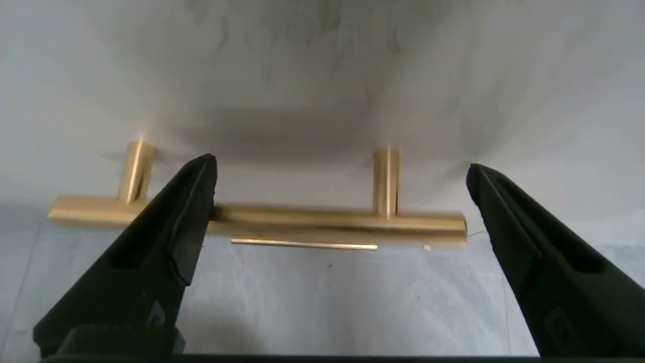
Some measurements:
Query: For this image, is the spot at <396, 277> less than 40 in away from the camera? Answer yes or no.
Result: yes
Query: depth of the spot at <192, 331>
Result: I'd estimate 46.1 cm.
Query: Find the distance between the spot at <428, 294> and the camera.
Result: It's roughly 47.0 cm from the lens.
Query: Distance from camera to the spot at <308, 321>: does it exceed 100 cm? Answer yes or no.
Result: no
